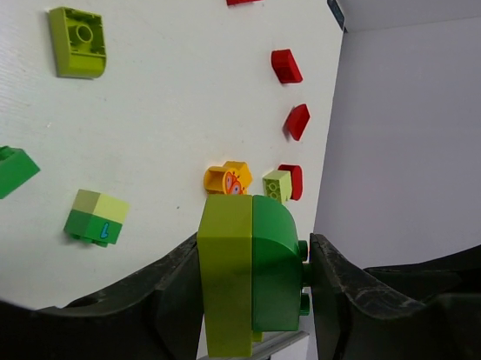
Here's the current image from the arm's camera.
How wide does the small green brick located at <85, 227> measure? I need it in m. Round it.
0.02 m
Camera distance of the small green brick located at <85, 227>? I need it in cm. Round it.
28 cm
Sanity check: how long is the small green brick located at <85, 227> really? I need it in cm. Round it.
4 cm
